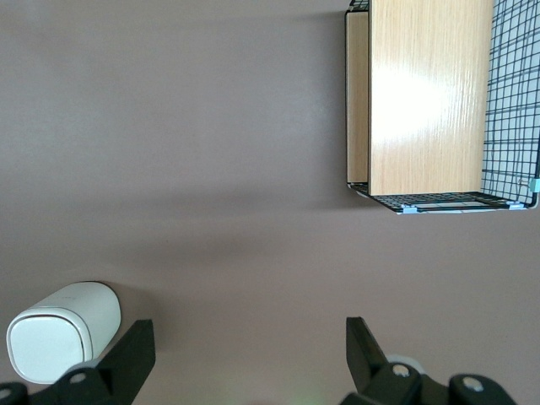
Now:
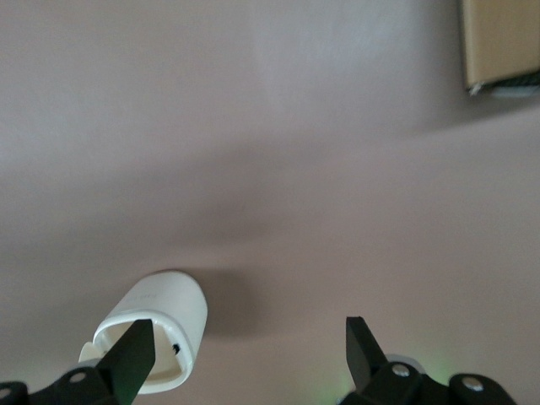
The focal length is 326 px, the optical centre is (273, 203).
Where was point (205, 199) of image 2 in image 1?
[138, 227]
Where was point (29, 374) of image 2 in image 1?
out of view
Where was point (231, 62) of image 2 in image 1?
[179, 129]
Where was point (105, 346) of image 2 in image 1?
[18, 333]
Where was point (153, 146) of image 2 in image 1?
[106, 178]
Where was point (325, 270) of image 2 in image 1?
[225, 304]
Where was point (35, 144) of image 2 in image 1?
[9, 157]
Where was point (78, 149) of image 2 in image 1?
[43, 168]
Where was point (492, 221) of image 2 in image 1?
[361, 287]
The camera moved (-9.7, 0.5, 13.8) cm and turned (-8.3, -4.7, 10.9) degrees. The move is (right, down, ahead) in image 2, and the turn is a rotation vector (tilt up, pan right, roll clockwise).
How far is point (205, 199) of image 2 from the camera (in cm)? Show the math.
Same point in image 1: (138, 227)
Lens distortion: small
Without the rotation = (138, 227) rotated by (8.3, 4.7, -10.9) degrees = (171, 202)
Parallax in x = 171 - 205 = -34 px
Pixels from centre = 171 - 273 = -102 px
Depth = (focal length * move right - pixels from centre * move ahead) / parallax = (326 * (-9.7) - (-102) * 13.8) / (-34) = (-3162.2 - (-1407.6)) / (-34) = -1754.6 / (-34) = 51.6 cm
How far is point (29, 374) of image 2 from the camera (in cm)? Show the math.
Same point in image 1: out of view, so can't triangulate
Depth by eye: about 64.6 cm
